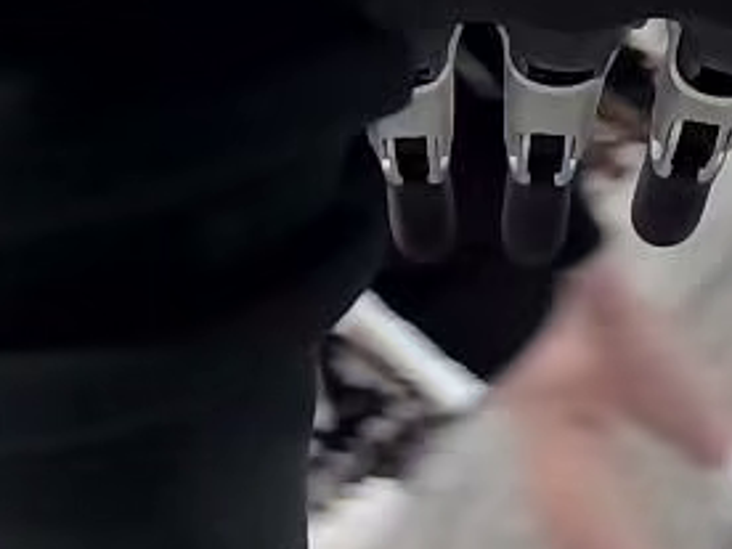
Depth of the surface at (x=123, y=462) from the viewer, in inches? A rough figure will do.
3 inches or so.

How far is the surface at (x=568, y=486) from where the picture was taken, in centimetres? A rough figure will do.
87 centimetres from the camera.

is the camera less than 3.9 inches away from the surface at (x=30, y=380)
yes

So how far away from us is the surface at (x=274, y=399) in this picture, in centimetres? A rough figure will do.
Roughly 8 centimetres.

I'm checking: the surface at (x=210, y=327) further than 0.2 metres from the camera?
no

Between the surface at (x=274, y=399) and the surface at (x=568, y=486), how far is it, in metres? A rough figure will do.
Straight line: 0.85 metres.

